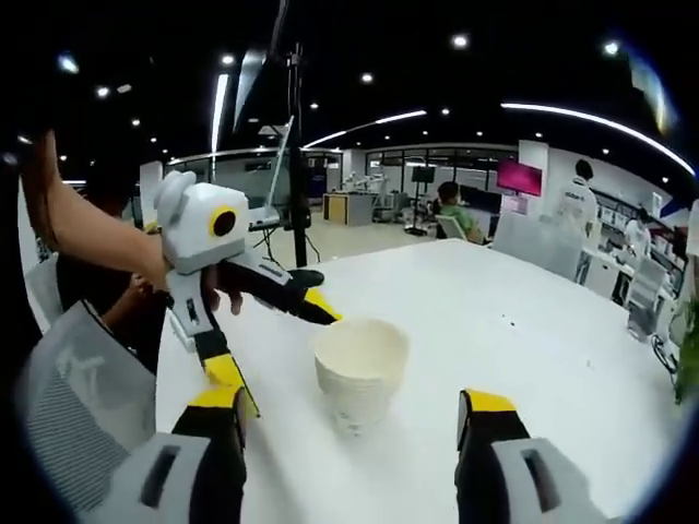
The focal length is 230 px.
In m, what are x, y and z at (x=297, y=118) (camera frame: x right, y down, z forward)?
(-0.151, -0.471, 0.533)

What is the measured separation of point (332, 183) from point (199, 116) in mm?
3492

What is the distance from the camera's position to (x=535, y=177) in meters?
1.900

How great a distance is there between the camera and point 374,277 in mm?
593

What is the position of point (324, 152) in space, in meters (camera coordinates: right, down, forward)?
(-0.593, -3.070, 4.861)

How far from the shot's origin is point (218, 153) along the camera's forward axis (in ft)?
14.963

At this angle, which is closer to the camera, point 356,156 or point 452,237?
point 452,237

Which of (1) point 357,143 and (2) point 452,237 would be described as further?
(1) point 357,143

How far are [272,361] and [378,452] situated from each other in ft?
0.630

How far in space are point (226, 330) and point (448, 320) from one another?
0.410 m

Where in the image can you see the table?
(546, 329)

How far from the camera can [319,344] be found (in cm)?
17.0

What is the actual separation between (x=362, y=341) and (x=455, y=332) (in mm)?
267

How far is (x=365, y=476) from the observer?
0.514 ft

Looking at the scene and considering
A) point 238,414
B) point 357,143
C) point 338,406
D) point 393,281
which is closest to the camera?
point 238,414

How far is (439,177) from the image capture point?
465.2cm

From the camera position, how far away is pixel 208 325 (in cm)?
14.3

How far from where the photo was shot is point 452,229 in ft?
6.208

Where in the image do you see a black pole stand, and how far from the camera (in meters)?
(295, 164), 0.579 meters
